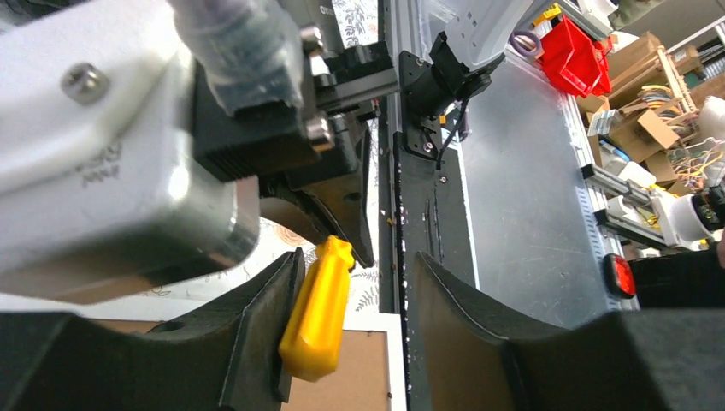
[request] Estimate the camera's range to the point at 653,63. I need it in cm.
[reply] 296 cm.
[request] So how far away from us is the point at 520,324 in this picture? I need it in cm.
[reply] 7 cm.
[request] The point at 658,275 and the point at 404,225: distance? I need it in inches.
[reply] 28 in.
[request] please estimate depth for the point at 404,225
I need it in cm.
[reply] 48 cm.
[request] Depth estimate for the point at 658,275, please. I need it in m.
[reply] 0.83 m.
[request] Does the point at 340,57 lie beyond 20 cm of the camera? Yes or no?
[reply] No.
